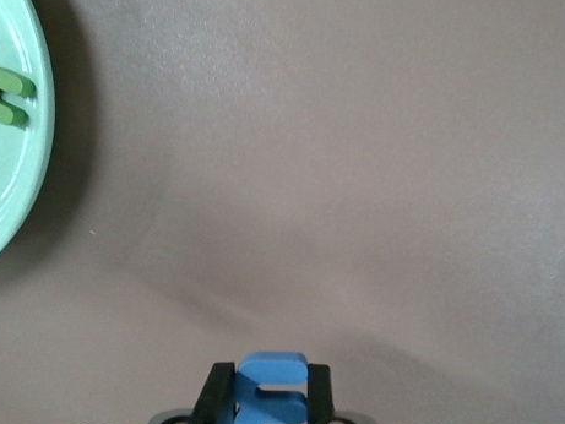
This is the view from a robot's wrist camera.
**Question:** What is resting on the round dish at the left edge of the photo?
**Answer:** A green object with two rounded ends showing is on the round dish.

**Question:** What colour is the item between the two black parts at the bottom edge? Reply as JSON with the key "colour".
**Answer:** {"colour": "blue"}

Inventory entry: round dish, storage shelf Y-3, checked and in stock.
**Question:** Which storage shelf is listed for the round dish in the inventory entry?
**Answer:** Shelf Y-3

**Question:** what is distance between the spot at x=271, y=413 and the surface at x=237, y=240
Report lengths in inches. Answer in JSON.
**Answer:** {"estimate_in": 3.8}

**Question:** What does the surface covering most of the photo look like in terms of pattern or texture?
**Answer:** It is mostly plain, with a fine grain and a soft, patchy sheen.

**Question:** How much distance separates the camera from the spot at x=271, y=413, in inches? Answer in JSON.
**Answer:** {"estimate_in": 5.7}

